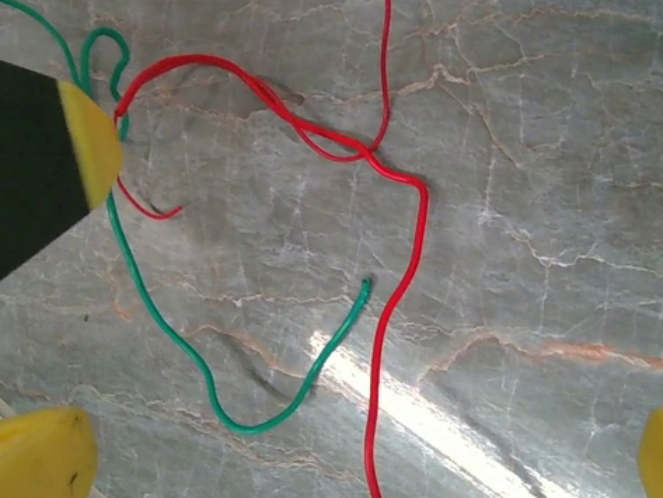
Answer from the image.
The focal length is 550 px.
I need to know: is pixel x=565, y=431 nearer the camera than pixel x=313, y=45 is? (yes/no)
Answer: Yes.
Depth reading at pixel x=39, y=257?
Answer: 282mm.
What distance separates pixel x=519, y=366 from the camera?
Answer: 186mm.
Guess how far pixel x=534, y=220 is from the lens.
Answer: 180mm.
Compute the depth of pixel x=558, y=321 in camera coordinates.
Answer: 179mm.
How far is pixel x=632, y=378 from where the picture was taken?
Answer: 170mm.
